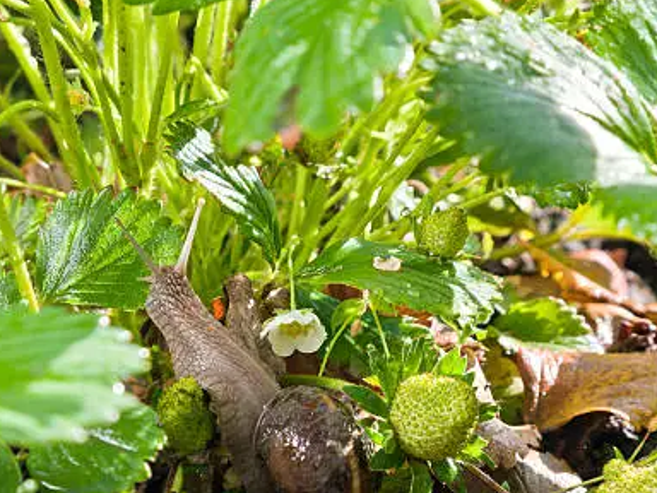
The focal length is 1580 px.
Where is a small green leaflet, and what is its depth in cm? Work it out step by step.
Location: (408, 279)
Edge pixels: (313, 261), (500, 300)
Span in pixels = sqrt((500 - 313)^2 + (300 - 261)^2) = 191 px
Physical span ≈ 4.1 cm
Distance = focal length * physical span / span in pixels = 1580 * 4.1 / 191 = 33.9 cm
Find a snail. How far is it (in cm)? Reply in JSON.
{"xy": [266, 413], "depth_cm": 34.0}
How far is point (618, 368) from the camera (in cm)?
40.3
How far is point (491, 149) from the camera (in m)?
0.275
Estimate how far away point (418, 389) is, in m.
0.323
